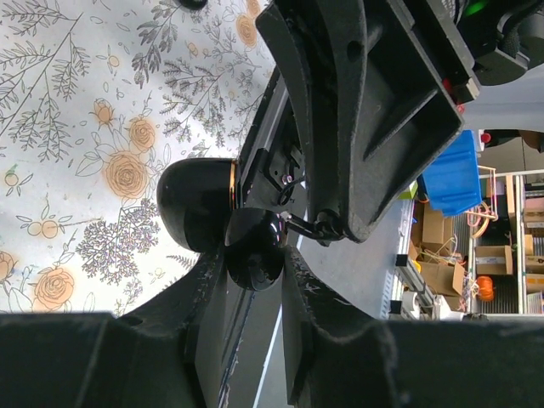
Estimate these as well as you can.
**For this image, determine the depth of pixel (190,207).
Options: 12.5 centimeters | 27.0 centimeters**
12.5 centimeters

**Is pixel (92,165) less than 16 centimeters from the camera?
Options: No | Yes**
No

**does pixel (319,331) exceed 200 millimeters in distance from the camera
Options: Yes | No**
No

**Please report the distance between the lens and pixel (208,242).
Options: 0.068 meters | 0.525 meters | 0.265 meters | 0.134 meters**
0.134 meters

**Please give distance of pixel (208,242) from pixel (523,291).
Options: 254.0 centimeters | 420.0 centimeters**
420.0 centimeters

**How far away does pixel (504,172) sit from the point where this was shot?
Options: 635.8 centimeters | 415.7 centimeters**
415.7 centimeters

